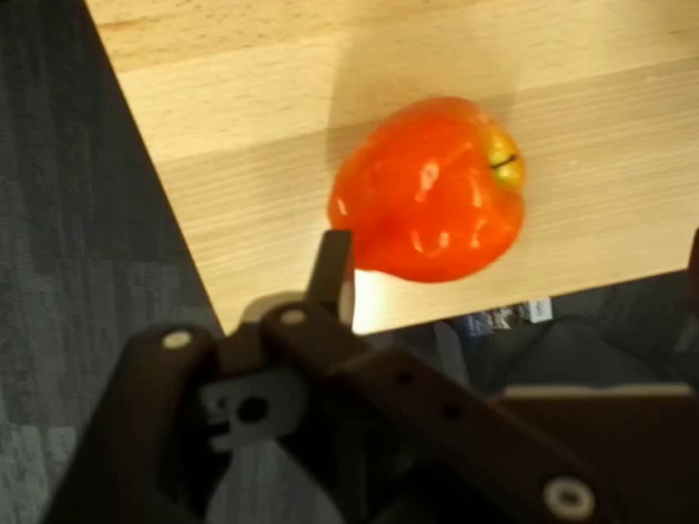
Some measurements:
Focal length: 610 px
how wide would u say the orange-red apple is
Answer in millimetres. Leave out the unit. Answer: 78
